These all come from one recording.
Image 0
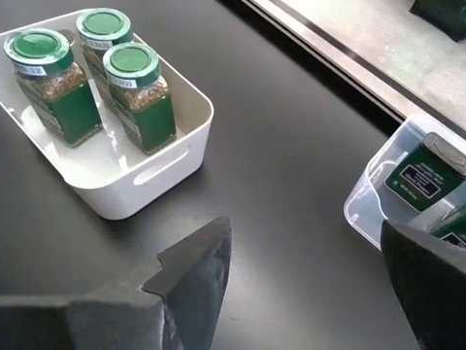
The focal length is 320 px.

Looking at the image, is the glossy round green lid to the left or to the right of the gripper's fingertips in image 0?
left
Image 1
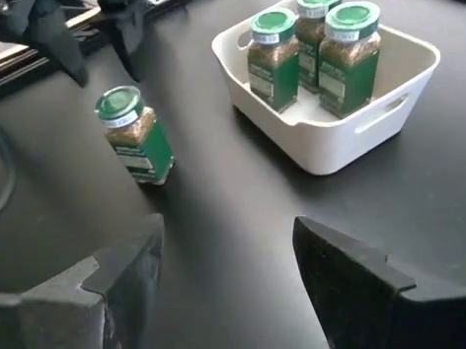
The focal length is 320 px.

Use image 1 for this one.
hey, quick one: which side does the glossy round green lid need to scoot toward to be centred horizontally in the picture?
left
